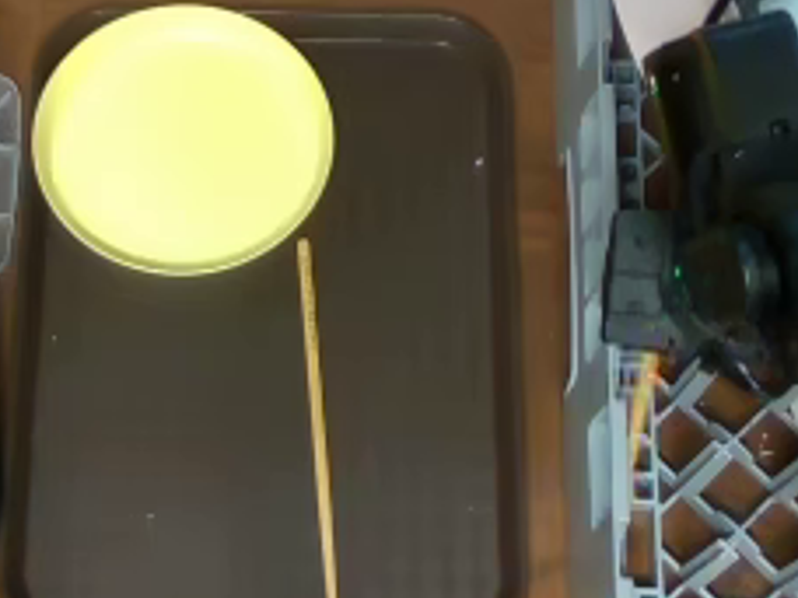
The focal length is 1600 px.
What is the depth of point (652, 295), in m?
0.740
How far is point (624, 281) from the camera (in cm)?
74.1
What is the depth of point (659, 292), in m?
0.735
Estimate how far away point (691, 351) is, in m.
0.738
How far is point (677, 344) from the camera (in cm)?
73.8
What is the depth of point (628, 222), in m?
0.742
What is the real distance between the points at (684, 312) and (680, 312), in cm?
0.6
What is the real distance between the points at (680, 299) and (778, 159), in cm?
9.7
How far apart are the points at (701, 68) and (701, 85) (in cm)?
0.7
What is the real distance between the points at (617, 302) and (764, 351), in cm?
7.0
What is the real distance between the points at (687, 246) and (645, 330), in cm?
5.8
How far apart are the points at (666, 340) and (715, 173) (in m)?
0.121
